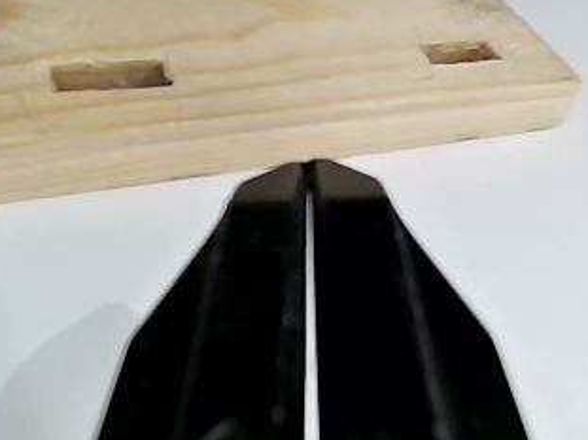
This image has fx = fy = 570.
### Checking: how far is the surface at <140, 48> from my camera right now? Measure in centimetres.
Roughly 18.8 cm.

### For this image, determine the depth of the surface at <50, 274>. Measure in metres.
0.158 m, roughly.

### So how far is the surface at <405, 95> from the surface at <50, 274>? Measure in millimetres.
Around 129 mm, point to point.

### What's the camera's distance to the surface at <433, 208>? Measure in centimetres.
About 20.4 cm.

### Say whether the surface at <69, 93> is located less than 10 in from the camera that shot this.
Yes.

